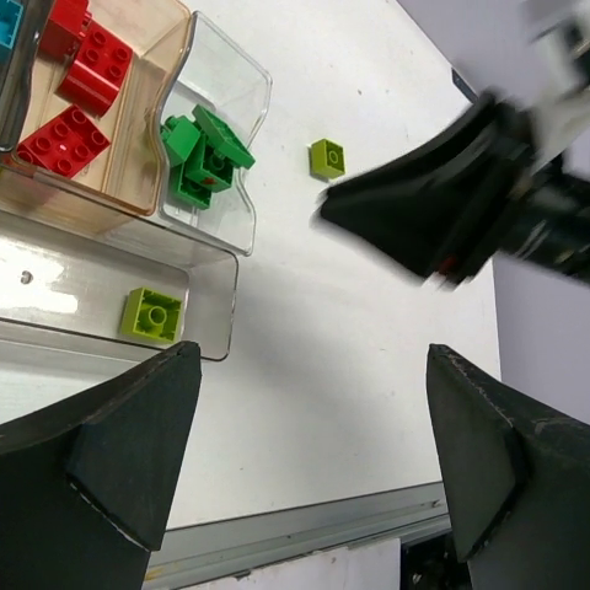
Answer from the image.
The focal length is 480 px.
By how much, and which way, is the green brick at (221, 138) off to the side of the gripper?
7.3cm left.
how far do I still have to push forward to be even with the lego at (150, 316)
12.5cm.
From the jaws, how far left or right is the lego at (150, 316)?
12.2cm left.
